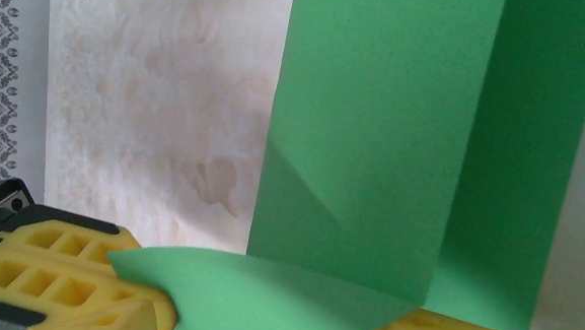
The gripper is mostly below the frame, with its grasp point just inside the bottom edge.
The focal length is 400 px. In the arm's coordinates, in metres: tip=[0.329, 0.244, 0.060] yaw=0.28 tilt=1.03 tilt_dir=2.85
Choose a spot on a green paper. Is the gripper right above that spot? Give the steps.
Green paper: at (268, 328)
Where the gripper would land: (281, 316)
Gap right in the image: about -0.010 m
Gap up in the image: about -0.006 m
Image right, in the arm's axes = (cos(yaw), sin(yaw)) = (cos(0.28), sin(0.28)) = (0.961, 0.276)
Image up, in the arm's axes = (-sin(yaw), cos(yaw)) = (-0.276, 0.961)
Move = gap right * image right + gap up * image up = -0.010 * (0.961, 0.276) + (-0.006) * (-0.276, 0.961) = (-0.008, -0.009) m
Target = tip + move = (0.329, 0.244) + (-0.008, -0.009) = (0.321, 0.235) m
Length of the move = sqrt((-0.008)^2 + (-0.009)^2) = 0.012 m
Lined up (within 0.02 m)? 0.012 < 0.02, so yes
